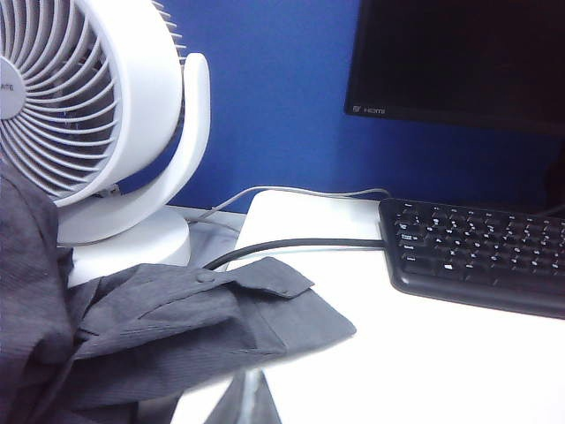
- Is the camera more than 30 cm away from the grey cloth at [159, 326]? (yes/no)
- no
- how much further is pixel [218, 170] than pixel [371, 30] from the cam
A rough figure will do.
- I'd say 22 cm.
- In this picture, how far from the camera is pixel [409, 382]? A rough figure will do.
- 26 cm, roughly.
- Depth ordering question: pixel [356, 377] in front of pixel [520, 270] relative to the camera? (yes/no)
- yes
